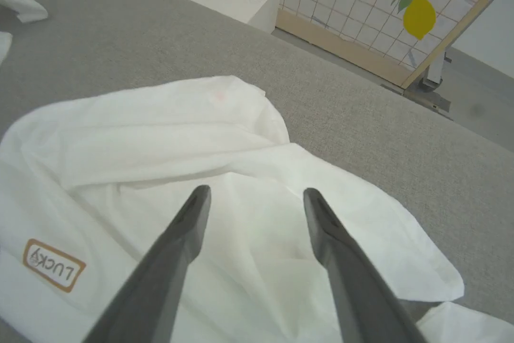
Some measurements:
Grasp planning: width of the LUCKY label at pixel x=53, y=265 in centimeters? Digits only.
2.2

